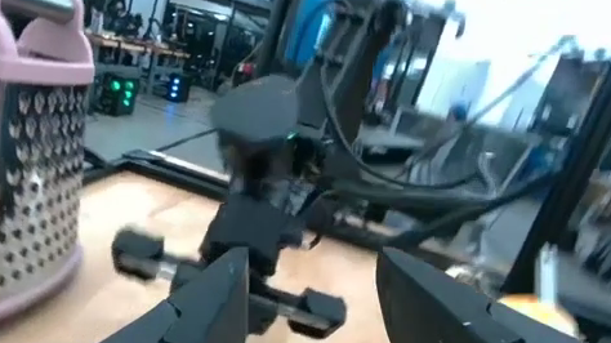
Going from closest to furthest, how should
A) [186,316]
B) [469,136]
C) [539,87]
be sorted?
[186,316], [469,136], [539,87]

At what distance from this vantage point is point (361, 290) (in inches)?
22.57

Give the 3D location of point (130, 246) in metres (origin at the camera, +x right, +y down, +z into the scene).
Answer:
(-0.125, 0.054, 0.288)

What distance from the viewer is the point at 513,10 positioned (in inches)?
141.49

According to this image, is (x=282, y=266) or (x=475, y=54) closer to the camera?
(x=282, y=266)

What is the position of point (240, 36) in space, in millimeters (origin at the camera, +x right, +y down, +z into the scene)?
(-823, -1674, 5216)

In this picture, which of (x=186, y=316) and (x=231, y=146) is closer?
(x=186, y=316)

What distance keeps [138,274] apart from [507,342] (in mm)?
311

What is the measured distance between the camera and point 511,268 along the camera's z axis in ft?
2.443

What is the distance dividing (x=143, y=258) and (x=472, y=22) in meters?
3.917

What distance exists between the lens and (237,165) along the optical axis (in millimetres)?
320

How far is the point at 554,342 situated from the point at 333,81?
0.393 metres

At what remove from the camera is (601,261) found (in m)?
4.017

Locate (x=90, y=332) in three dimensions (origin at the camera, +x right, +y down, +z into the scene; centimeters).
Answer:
(-18.0, 13.5, 33.0)

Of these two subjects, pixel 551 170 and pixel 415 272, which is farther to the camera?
pixel 551 170

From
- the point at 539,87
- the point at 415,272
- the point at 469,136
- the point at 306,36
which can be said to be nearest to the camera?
the point at 415,272

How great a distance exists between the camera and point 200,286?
7.9 cm

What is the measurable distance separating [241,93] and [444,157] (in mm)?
1557

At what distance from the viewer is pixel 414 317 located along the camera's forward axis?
8.5cm

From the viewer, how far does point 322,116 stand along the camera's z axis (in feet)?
1.357

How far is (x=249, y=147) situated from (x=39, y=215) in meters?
0.180

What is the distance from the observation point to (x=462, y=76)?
12.428 feet

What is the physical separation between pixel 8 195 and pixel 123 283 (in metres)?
0.164
